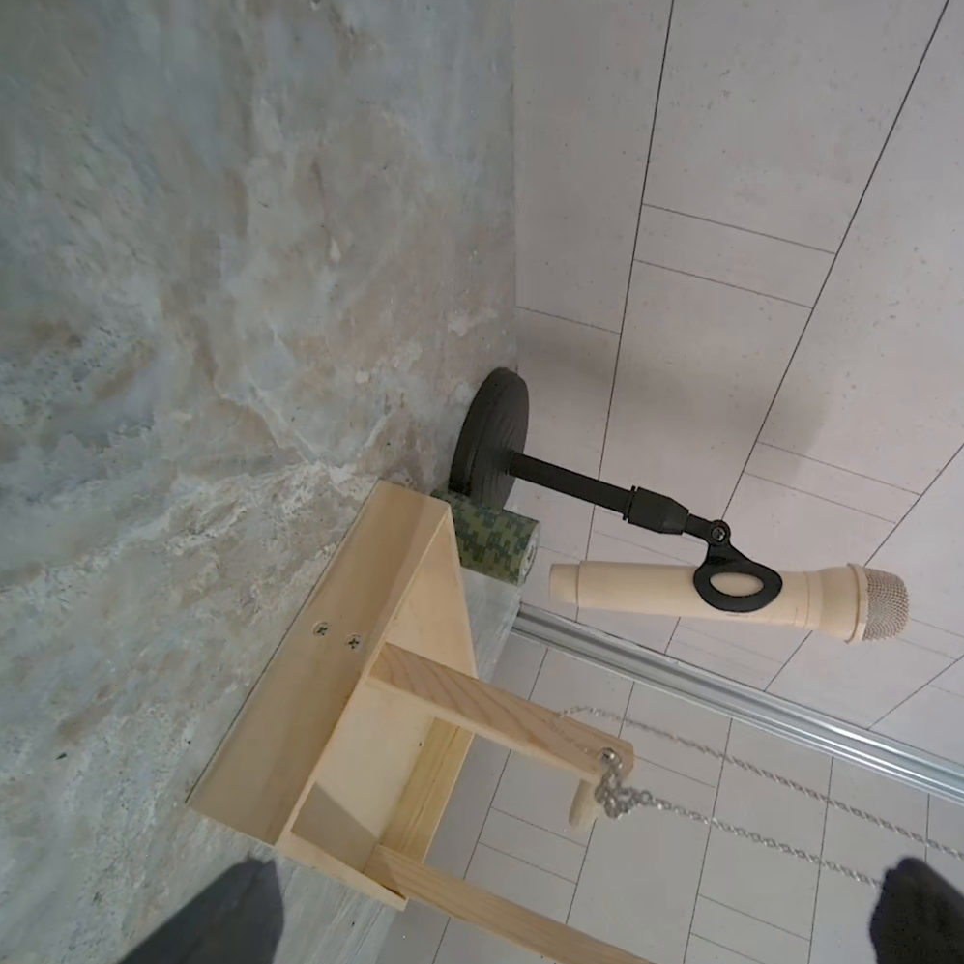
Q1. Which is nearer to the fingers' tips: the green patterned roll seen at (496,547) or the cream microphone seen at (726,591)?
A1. Comparing the green patterned roll seen at (496,547) with the cream microphone seen at (726,591), the fingertips are nearer to the green patterned roll.

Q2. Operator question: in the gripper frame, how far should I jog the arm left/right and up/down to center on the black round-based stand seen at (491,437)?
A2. The sideways and vertical offset from the gripper's axis to the black round-based stand seen at (491,437) is 5.2 cm to the left and 5.7 cm down.

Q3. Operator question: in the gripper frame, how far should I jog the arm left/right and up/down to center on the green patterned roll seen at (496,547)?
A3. The alignment correction needed for the green patterned roll seen at (496,547) in the end effector's frame is 4.4 cm to the left and 9.6 cm down.

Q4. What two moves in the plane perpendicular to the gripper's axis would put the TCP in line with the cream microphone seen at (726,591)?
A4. The alignment correction needed for the cream microphone seen at (726,591) in the tool frame is 9.7 cm to the right and 14.0 cm down.

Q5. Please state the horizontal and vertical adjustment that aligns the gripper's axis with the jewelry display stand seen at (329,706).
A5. Aligning the claw with the jewelry display stand seen at (329,706) in the tool frame takes 9.3 cm to the left and 8.5 cm down.

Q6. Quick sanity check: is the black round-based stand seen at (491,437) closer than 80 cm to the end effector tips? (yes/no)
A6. yes

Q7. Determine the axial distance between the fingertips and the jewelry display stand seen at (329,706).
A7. Depth-wise, along the approach, the jewelry display stand seen at (329,706) lies in front of the fingers by 12.8 cm.

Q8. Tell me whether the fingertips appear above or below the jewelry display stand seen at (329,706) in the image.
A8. In the image, the fingertips are below the jewelry display stand seen at (329,706).

